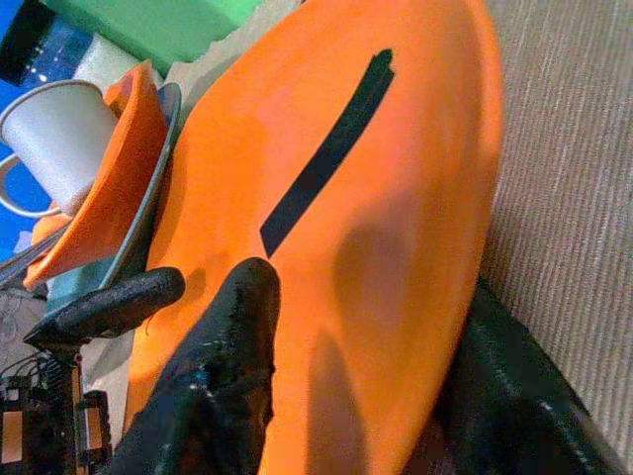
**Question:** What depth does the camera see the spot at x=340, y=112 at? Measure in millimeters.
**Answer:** 145 mm.

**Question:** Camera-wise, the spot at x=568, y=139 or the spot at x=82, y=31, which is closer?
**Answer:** The spot at x=568, y=139.

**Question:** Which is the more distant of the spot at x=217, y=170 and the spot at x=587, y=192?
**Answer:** The spot at x=217, y=170.

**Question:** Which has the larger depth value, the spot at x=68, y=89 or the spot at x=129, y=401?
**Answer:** The spot at x=68, y=89.

